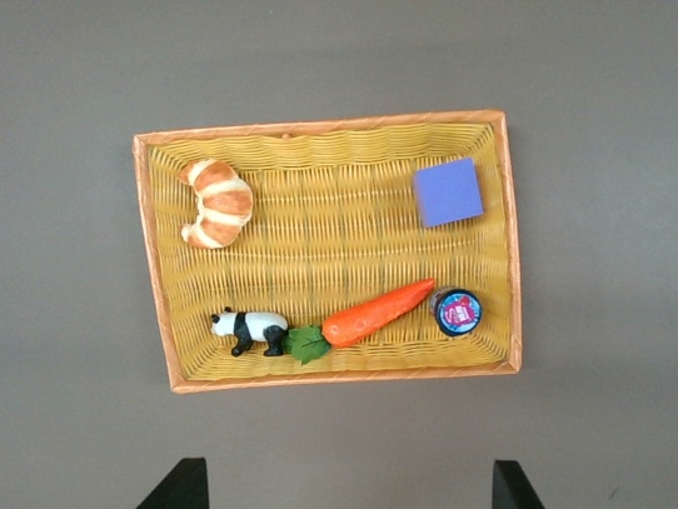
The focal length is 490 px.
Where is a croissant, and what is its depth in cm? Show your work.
Position in the image: (224, 196)
Edges: (214, 160), (218, 246)
Apparent size = √((218 - 214)² + (246 - 160)²) = 86 px
Physical size ≈ 9.4 cm
Depth = focal length × physical size / apparent size = 490 × 9.4 / 86 = 53.6 cm
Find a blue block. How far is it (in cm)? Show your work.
Position in the image: (447, 188)
Edges: (416, 200), (477, 185)
Apparent size = √((477 - 416)² + (200 - 185)²) = 63 px
Physical size ≈ 6.5 cm
Depth = focal length × physical size / apparent size = 490 × 6.5 / 63 = 50.6 cm
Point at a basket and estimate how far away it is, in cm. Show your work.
Position in the image: (333, 238)
Edges: (149, 265), (517, 239)
Apparent size = √((517 - 149)² + (265 - 239)²) = 369 px
Physical size ≈ 39.6 cm
Depth = focal length × physical size / apparent size = 490 × 39.6 / 369 = 52.6 cm
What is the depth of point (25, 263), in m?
0.585
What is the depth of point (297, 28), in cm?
55.1
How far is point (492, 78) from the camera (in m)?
0.556
